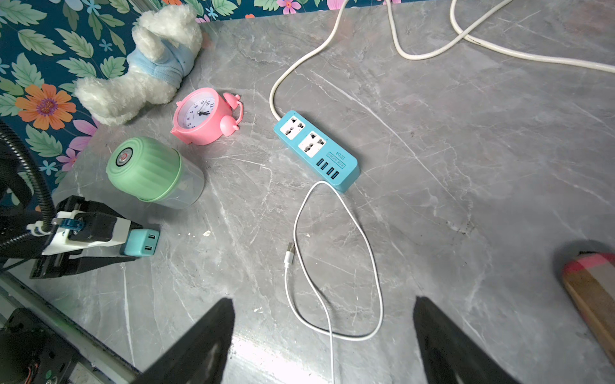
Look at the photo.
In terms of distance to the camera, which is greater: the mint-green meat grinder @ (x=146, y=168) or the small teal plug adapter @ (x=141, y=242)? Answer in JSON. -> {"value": "small teal plug adapter"}
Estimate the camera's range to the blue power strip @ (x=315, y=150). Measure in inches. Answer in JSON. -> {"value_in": 12.9}
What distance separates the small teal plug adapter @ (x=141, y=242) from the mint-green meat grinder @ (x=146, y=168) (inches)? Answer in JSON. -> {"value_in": 5.2}
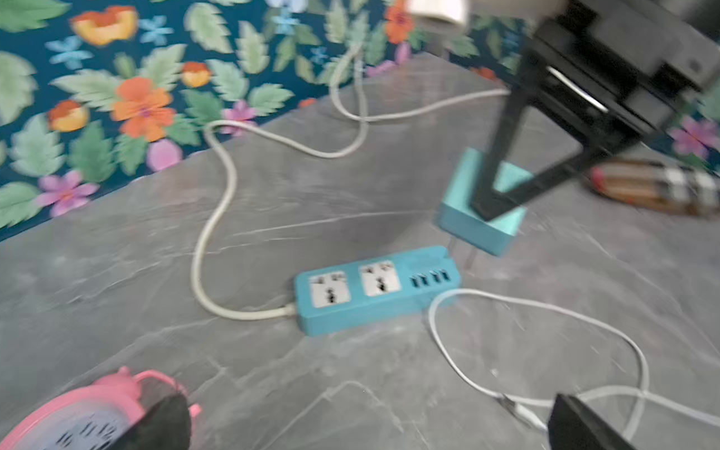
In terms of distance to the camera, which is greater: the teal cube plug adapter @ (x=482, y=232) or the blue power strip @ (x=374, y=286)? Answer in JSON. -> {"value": "blue power strip"}
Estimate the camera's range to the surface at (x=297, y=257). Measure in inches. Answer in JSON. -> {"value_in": 16.8}
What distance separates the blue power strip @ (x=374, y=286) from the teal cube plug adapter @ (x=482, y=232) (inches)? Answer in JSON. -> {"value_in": 7.1}
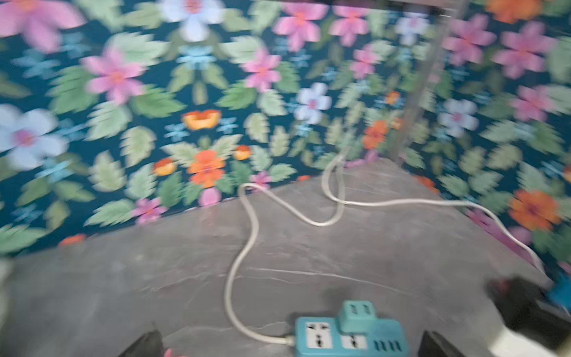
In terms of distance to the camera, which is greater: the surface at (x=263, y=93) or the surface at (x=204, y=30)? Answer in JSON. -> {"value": "surface at (x=263, y=93)"}
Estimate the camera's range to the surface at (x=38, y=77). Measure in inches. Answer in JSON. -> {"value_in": 14.7}
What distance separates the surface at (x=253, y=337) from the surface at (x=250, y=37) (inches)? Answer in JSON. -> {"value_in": 17.8}
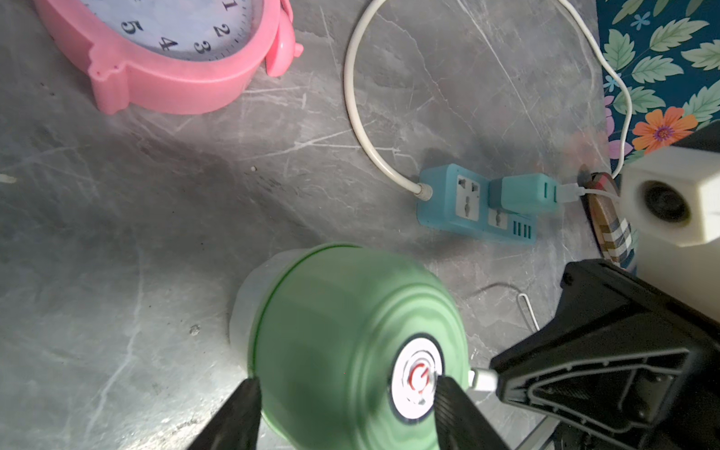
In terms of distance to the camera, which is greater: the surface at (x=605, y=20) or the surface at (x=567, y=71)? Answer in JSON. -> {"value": "surface at (x=605, y=20)"}
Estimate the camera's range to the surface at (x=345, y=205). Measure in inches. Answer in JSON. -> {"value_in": 9.0}
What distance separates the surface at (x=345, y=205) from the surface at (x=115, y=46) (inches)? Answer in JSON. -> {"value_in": 5.9}
